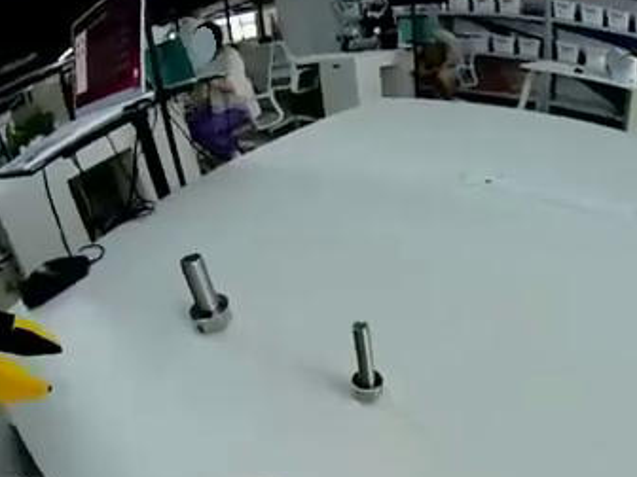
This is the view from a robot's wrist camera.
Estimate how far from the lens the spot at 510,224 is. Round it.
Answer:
17 inches.
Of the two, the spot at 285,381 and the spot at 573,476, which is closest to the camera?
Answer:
The spot at 573,476.
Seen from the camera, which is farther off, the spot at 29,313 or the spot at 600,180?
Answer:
The spot at 600,180.
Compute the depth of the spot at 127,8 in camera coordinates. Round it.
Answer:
24 inches.
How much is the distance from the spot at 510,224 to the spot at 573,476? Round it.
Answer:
12 inches.
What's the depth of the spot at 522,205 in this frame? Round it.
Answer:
18 inches.
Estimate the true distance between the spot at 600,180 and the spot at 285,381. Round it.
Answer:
23 inches.
